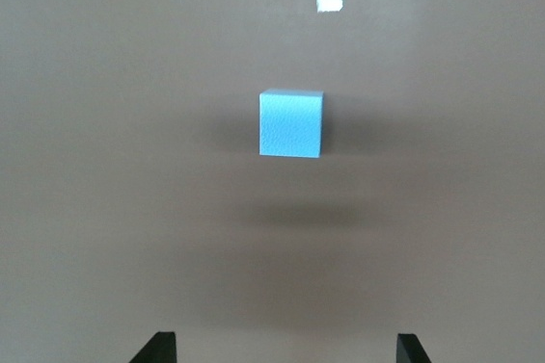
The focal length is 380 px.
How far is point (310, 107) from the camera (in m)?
0.366
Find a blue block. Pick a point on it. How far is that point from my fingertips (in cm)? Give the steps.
Where the fingertips would meet: pixel (288, 340), depth ~ 16.4 cm
Blue block: pixel (290, 113), depth ~ 36.8 cm
Ahead = object depth - fingertip depth = 36.8 - 16.4 = 20.4 cm
Right of the fingertips ~ -1.0 cm
Down from the fingertips ~ -14.7 cm
Total distance = sqrt(ahead**2 + right**2 + down**2) = sqrt(20.4**2 + (-1.0)**2 + (-14.7)**2) = 25.2 cm
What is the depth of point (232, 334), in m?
0.538
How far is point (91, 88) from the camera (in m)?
0.418
